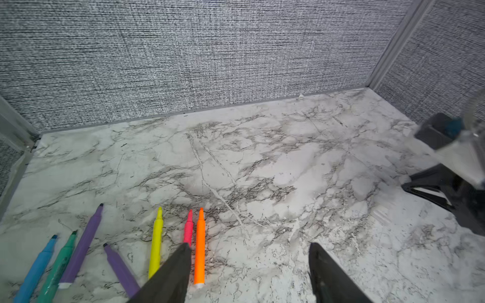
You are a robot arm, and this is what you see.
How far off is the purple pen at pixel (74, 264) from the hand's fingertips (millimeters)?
My estimate: 331 millimeters.
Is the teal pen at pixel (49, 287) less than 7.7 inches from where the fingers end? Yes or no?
No.
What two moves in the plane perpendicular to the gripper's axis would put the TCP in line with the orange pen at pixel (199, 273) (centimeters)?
The sideways and vertical offset from the gripper's axis to the orange pen at pixel (199, 273) is 7.7 centimeters to the left and 18.9 centimeters down.
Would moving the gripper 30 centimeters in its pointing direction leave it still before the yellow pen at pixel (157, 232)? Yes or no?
No.
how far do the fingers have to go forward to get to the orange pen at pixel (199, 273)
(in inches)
Roughly 3.8 inches.
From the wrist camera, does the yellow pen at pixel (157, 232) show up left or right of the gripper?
I'm going with left.
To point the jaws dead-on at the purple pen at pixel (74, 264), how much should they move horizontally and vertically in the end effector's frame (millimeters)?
Go 266 millimeters to the left and 170 millimeters down.
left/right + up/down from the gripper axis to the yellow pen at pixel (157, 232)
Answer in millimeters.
The sideways and vertical offset from the gripper's axis to the yellow pen at pixel (157, 232) is 156 millimeters to the left and 157 millimeters down.
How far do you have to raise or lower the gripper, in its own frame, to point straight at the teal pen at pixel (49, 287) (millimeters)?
The gripper's vertical error to the teal pen at pixel (49, 287), expressed in its own frame, is 180 millimeters down.
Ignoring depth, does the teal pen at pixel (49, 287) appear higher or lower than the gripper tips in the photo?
The teal pen at pixel (49, 287) is lower in the photo.
